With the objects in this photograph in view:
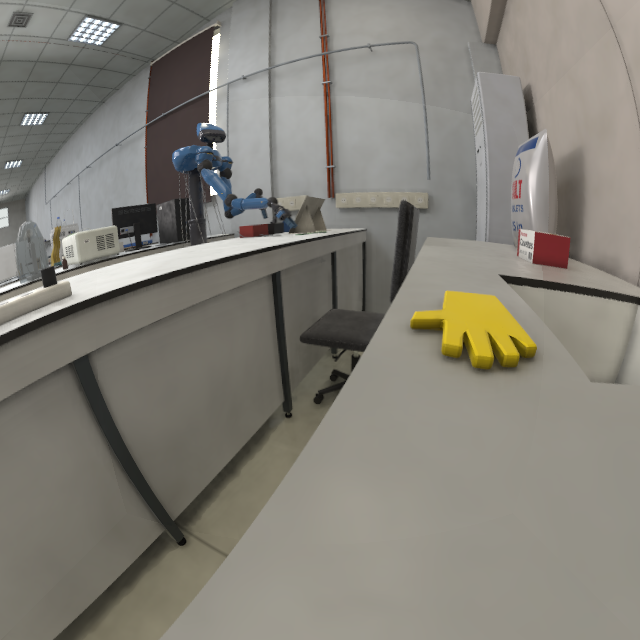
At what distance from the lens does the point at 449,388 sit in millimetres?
167

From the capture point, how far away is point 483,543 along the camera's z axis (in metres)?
0.069

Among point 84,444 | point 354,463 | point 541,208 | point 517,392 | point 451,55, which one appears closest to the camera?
point 354,463

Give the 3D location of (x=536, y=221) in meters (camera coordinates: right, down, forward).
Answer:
(0.888, -0.404, 0.889)

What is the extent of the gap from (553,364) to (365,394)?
163 millimetres

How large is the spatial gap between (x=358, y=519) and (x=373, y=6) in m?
3.626

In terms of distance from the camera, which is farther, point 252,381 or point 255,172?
point 255,172

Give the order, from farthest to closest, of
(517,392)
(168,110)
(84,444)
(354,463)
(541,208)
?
(168,110) > (541,208) > (84,444) > (517,392) > (354,463)

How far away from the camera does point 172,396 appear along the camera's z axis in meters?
0.754

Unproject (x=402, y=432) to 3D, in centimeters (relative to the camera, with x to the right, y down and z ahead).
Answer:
(4.2, 5.8, 13.4)

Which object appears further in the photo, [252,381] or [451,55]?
[451,55]

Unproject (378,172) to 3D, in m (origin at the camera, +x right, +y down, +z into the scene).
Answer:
(0.529, -1.334, 2.313)

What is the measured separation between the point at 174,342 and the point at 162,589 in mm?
859

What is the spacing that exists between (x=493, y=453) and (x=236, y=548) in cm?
12.0

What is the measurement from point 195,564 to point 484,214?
231.7 centimetres

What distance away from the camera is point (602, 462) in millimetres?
81

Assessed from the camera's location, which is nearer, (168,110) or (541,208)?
(541,208)

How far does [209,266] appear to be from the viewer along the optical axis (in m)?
0.813

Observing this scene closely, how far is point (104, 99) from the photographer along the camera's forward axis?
126.42 inches

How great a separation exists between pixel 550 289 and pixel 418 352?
19.57 inches

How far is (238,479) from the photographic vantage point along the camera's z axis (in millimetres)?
1066

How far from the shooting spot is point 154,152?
312.8 centimetres

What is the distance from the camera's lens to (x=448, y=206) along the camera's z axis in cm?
218.2
